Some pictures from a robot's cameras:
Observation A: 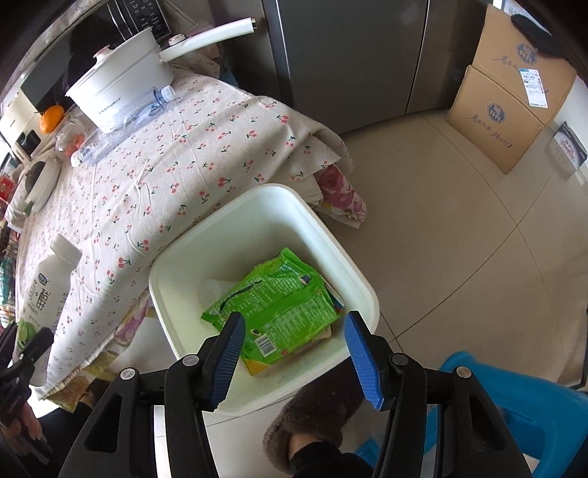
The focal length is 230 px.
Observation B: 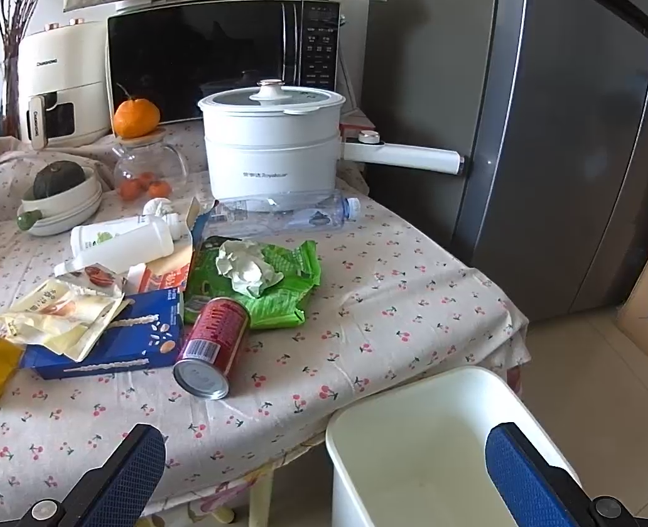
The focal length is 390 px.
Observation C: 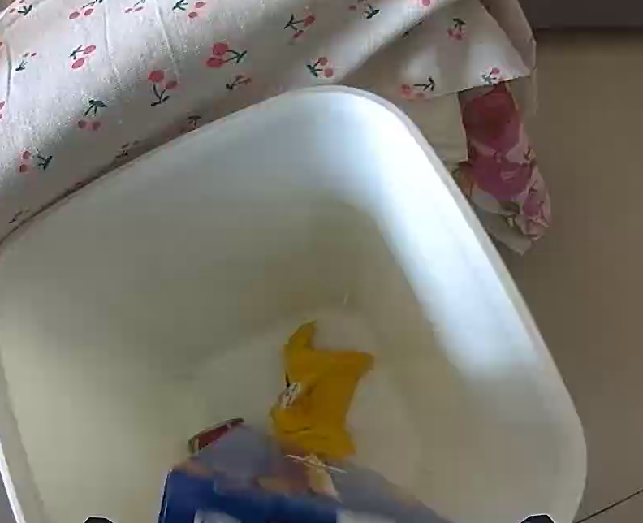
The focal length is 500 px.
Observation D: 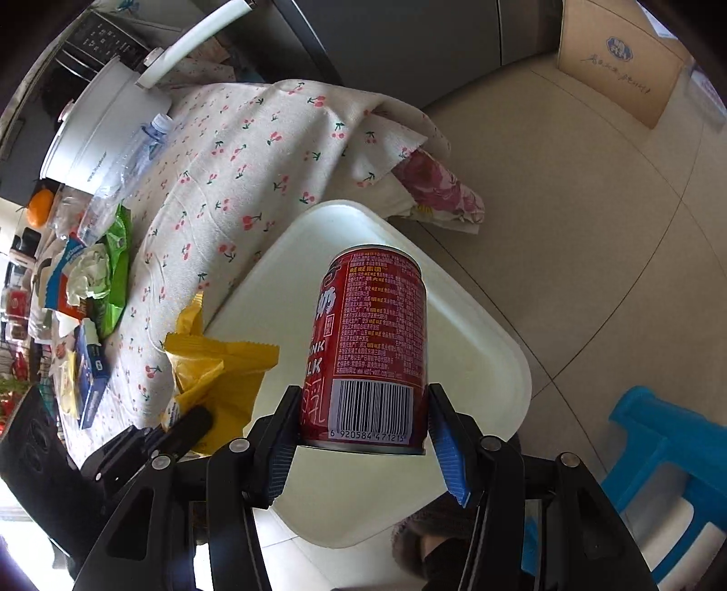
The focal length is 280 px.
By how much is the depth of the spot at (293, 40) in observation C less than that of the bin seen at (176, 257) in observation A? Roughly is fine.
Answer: 6 centimetres
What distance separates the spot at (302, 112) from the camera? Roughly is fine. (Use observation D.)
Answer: 16 centimetres
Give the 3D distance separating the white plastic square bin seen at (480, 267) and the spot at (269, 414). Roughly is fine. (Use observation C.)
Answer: 27 centimetres
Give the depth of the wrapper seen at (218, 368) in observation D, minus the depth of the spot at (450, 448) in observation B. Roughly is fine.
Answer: -33 centimetres
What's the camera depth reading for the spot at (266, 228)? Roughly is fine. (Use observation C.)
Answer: 30 centimetres
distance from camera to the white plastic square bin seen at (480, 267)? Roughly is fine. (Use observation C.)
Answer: 19 centimetres
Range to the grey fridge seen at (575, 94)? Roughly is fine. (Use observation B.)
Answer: 52 centimetres
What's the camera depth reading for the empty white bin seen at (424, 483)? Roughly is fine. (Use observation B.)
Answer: 47 centimetres
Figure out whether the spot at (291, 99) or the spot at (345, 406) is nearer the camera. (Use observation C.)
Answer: the spot at (291, 99)
